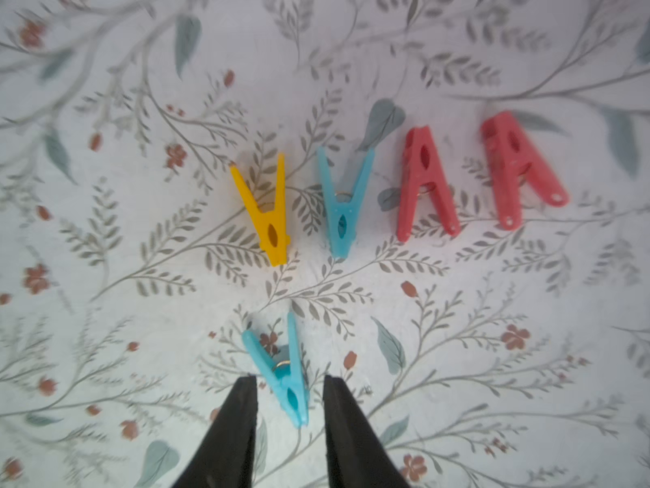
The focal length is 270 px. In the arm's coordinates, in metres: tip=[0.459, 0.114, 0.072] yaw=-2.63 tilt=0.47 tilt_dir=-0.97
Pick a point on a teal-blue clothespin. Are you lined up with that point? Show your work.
Teal-blue clothespin: at (282, 371)
Going straight down, the gripper lands at: (295, 335)
Offset right in the image: about -0.008 m
Offset up in the image: about -0.020 m
Image right, in the arm's axes = (cos(yaw), sin(yaw)) = (cos(-2.63), sin(-2.63)) = (-0.872, -0.490)
Image up, in the arm's axes = (-sin(yaw), cos(yaw)) = (0.490, -0.872)
Move = offset right * image right + offset up * image up = -0.008 * (-0.872, -0.490) + (-0.020) * (0.490, -0.872) = (-0.003, 0.021) m
Goal = tip + move = (0.459, 0.114) + (-0.003, 0.021) = (0.456, 0.135) m
Distance to move = sqrt((-0.003)^2 + 0.021^2) = 0.021 m
Lined up (within 0.02 m)? 0.021 >= 0.02, so no
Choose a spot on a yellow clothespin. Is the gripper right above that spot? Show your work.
Yellow clothespin: at (269, 211)
Going straight down, the gripper lands at: (295, 335)
Offset right in the image: about -0.015 m
Offset up in the image: about 0.065 m
Image right, in the arm's axes = (cos(yaw), sin(yaw)) = (cos(-2.63), sin(-2.63)) = (-0.872, -0.490)
Image up, in the arm's axes = (-sin(yaw), cos(yaw)) = (0.490, -0.872)
Move = offset right * image right + offset up * image up = -0.015 * (-0.872, -0.490) + 0.065 * (0.490, -0.872) = (0.045, -0.049) m
Goal = tip + move = (0.459, 0.114) + (0.045, -0.049) = (0.504, 0.065) m
Distance to move = sqrt(0.045^2 + (-0.049)^2) = 0.067 m
Lined up (within 0.02 m)? 0.067 >= 0.02, so no
